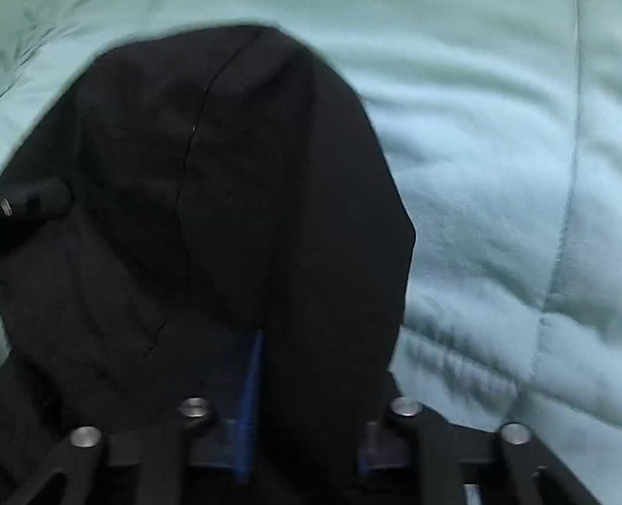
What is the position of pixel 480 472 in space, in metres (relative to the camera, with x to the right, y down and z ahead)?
(0.038, 0.049, 0.065)

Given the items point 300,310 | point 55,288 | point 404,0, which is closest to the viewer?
point 300,310

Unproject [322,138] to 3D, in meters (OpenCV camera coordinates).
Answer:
(0.004, -0.038, 0.119)

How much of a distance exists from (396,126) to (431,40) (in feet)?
0.193

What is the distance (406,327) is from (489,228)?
0.055 meters

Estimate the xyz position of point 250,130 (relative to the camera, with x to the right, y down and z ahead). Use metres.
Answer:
(-0.021, -0.043, 0.123)

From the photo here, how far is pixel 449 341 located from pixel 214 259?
0.097 metres

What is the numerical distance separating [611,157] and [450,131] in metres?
0.084

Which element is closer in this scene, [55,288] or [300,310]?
[300,310]

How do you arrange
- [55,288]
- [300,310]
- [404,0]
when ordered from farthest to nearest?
[404,0] > [55,288] > [300,310]

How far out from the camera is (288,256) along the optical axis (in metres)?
0.114

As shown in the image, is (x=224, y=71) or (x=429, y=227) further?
(x=429, y=227)

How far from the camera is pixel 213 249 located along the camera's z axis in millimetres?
127

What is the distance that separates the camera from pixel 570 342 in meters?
0.119

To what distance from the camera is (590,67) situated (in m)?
0.130

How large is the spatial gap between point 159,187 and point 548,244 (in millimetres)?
159

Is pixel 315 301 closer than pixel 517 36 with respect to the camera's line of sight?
Yes

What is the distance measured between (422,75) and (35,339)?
23.1 centimetres

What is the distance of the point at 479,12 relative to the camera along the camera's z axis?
0.156m

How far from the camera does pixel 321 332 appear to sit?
0.356 feet

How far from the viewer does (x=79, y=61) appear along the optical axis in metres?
0.292

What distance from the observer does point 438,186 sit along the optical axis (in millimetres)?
156

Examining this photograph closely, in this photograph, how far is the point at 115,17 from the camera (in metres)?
0.288
